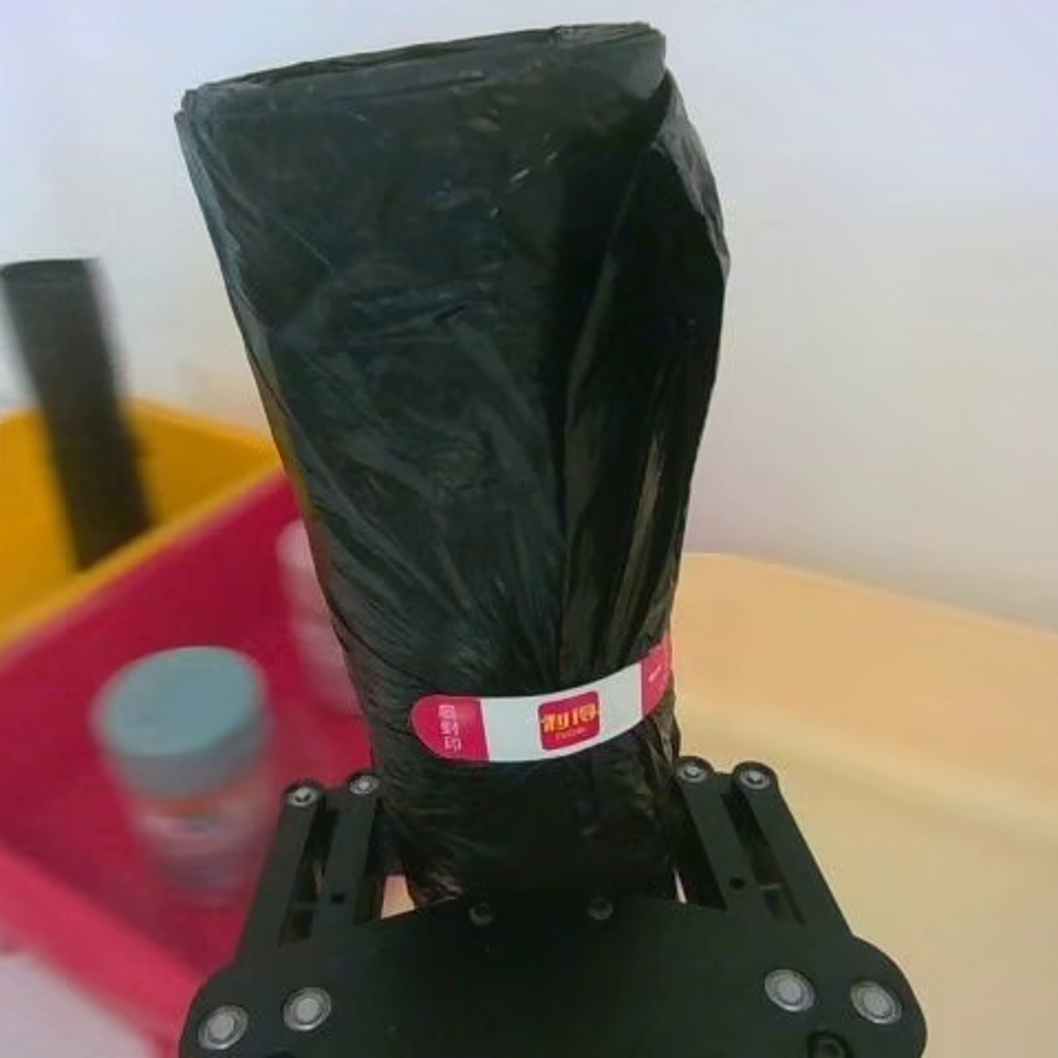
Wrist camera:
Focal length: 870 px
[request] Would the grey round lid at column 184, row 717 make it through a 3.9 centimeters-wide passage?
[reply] nope
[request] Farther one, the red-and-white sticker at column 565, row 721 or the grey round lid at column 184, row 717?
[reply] the grey round lid
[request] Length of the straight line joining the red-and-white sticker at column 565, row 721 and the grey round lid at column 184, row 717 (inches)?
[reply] ~7.7 inches
